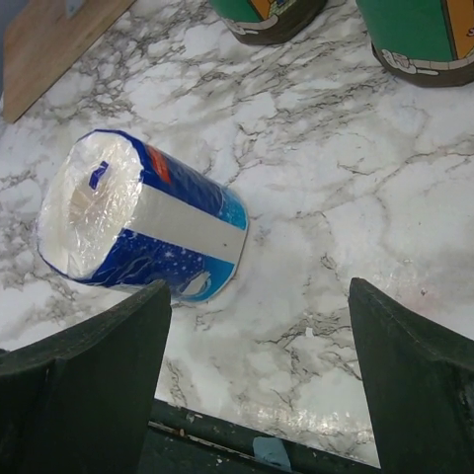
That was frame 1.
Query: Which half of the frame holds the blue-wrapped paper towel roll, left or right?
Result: left
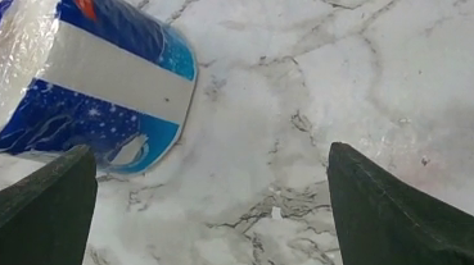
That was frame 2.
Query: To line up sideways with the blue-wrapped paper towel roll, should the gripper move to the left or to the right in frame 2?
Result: left
